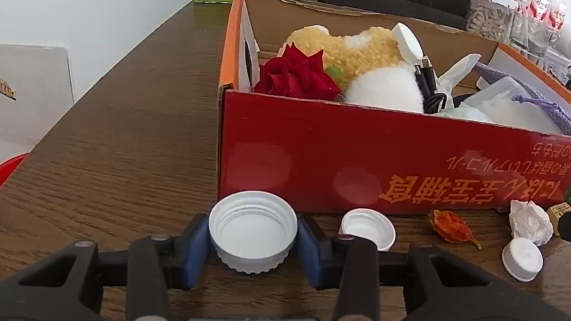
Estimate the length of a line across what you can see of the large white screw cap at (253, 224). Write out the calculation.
Real span ≈ 3.6 cm
Edges: (253, 190), (253, 274)
Span in pixels = 274 − 190 = 84 px
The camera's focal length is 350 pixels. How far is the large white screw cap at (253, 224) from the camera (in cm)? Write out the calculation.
Depth = focal length × real span ÷ span in pixels = 350 × 3.6 ÷ 84 = 15.0 cm
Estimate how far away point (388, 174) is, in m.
0.167
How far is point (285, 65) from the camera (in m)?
0.217
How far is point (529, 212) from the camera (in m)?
0.172
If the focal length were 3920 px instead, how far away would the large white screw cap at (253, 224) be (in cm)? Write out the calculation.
Depth = focal length × real span ÷ span in pixels = 3920 × 3.6 ÷ 84 = 168.0 cm
